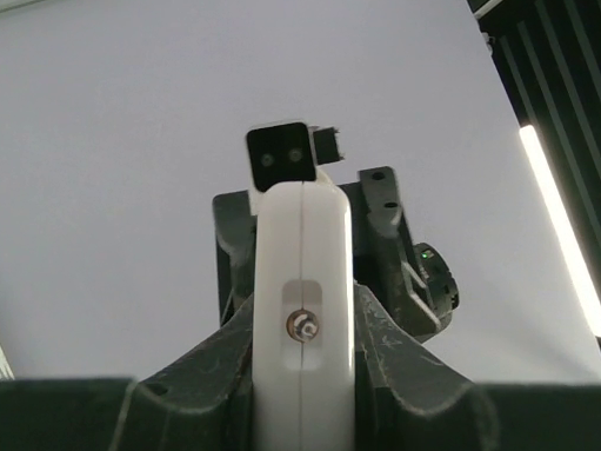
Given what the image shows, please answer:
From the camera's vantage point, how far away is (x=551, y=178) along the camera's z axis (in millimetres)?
2554

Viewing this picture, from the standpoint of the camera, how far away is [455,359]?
899 mm

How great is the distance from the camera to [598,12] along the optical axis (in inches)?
81.51

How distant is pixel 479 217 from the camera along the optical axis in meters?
0.918

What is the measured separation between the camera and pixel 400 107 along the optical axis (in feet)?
2.962

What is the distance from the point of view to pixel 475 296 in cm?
91.0

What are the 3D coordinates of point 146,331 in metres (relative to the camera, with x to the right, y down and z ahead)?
(-0.242, 0.167, 0.807)

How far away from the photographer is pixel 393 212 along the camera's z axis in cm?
25.1

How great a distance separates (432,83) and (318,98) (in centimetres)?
21.8

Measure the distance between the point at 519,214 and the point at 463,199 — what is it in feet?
0.386

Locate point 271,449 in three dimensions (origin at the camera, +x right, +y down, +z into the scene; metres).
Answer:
(-0.004, 0.034, 0.077)

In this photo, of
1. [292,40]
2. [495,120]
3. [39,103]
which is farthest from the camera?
[495,120]

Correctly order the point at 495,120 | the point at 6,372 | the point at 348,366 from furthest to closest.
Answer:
the point at 495,120 > the point at 6,372 > the point at 348,366

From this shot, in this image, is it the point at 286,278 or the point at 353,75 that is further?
the point at 353,75

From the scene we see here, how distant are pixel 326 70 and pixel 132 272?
470mm

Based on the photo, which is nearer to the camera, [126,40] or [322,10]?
[126,40]

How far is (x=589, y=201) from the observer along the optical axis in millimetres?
2349

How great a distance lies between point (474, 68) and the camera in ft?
3.061

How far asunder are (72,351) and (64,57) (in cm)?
45.7

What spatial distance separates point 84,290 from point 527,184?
0.799 meters

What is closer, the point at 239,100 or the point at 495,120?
the point at 239,100

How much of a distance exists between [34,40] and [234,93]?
0.314m

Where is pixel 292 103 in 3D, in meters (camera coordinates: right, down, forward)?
(-0.013, -0.209, 0.869)
